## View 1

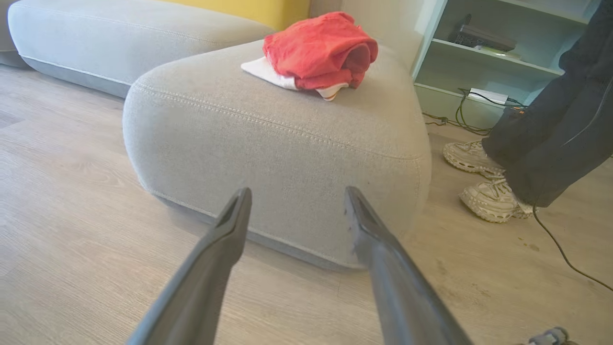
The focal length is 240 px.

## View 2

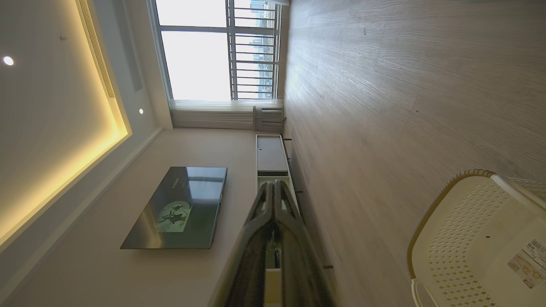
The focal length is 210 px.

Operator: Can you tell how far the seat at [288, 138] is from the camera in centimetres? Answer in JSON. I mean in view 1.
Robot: {"answer_cm": 34.7}
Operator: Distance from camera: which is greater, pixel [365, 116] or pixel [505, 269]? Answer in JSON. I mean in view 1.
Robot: {"answer": "pixel [505, 269]"}
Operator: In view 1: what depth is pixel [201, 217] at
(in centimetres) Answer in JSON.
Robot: {"answer_cm": 50.0}
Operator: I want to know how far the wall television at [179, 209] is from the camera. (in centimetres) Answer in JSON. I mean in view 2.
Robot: {"answer_cm": 218.8}
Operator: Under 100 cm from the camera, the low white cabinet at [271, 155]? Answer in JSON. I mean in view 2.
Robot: {"answer": false}
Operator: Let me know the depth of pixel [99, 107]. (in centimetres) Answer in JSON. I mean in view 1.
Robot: {"answer_cm": 94.5}
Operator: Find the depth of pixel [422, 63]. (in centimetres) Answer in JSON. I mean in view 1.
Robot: {"answer_cm": 138.8}
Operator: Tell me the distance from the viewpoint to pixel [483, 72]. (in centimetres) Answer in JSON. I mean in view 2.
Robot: {"answer_cm": 44.1}
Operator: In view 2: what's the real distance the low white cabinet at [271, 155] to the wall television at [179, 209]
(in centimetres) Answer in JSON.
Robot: {"answer_cm": 113.0}
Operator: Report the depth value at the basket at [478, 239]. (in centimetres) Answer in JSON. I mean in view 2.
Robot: {"answer_cm": 40.8}
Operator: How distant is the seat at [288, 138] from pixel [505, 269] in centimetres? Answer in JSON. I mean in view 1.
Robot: {"answer_cm": 72.4}
